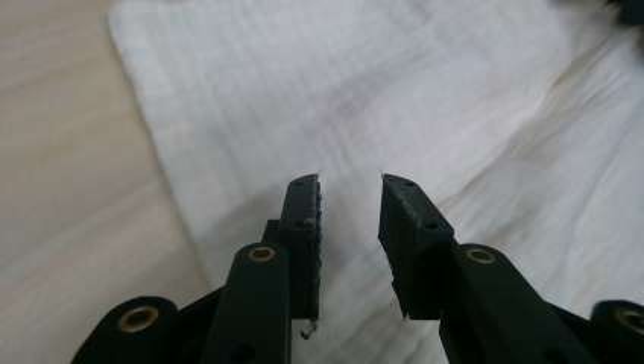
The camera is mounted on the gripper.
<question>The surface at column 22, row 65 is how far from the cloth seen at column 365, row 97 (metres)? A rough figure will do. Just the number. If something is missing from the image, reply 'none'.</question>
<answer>0.14</answer>
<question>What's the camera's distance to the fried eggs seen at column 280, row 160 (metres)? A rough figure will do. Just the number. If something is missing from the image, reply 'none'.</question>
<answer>none</answer>
